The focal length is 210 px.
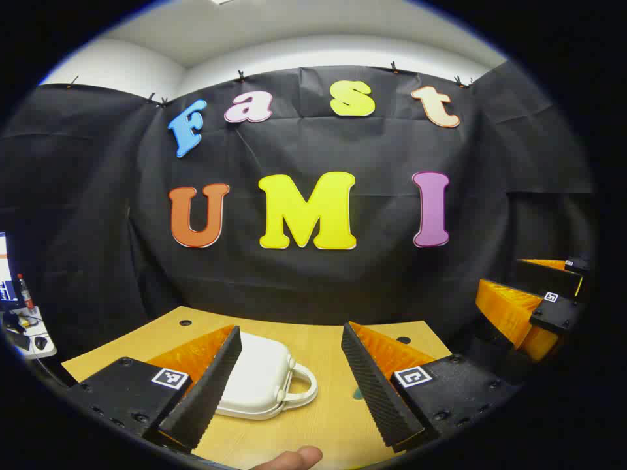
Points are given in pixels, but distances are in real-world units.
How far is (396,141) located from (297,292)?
71.0cm

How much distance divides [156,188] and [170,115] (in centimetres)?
48.7

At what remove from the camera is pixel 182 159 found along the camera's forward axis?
2.389 feet

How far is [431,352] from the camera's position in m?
0.468

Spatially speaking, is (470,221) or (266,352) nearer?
(266,352)

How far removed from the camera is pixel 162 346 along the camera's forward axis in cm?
42.7

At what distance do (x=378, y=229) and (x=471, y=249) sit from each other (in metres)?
0.407

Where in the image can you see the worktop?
[330, 417]

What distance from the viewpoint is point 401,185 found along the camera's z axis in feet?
2.091

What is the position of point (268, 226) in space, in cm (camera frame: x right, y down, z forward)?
(-15.2, -3.2, 69.4)

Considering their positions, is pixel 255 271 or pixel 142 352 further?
pixel 255 271

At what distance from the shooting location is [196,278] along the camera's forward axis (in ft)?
2.414

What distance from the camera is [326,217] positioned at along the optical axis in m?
0.672

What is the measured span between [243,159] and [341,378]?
0.874 m

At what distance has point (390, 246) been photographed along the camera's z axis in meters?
0.658

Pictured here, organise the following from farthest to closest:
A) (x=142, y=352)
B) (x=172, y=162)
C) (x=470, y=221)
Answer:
1. (x=172, y=162)
2. (x=470, y=221)
3. (x=142, y=352)

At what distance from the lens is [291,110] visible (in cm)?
67.2

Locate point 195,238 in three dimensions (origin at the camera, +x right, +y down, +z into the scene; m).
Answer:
(-0.468, 0.015, 0.730)
